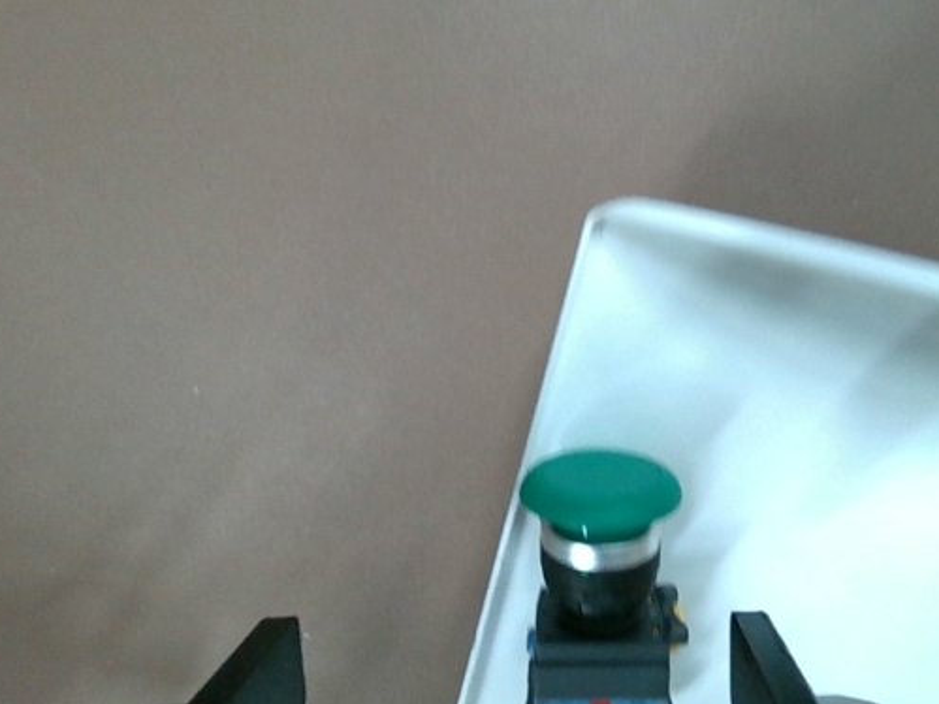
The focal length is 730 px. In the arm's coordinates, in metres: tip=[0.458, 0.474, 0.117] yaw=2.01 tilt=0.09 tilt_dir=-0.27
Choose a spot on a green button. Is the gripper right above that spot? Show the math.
Green button: at (599, 496)
Going straight down, the gripper lands at: (525, 579)
Offset right in the image: about 0.019 m
Offset up in the image: about 0.022 m
Image right, in the arm's axes = (cos(yaw), sin(yaw)) = (cos(2.01), sin(2.01)) = (-0.425, 0.905)
Image up, in the arm's axes = (-sin(yaw), cos(yaw)) = (-0.905, -0.425)
Move = offset right * image right + offset up * image up = 0.019 * (-0.425, 0.905) + 0.022 * (-0.905, -0.425) = (-0.028, 0.008) m
Target = tip + move = (0.458, 0.474) + (-0.028, 0.008) = (0.430, 0.482) m
Distance to move = sqrt((-0.028)^2 + 0.008^2) = 0.029 m
Lined up (within 0.02 m)? 0.029 >= 0.02, so no
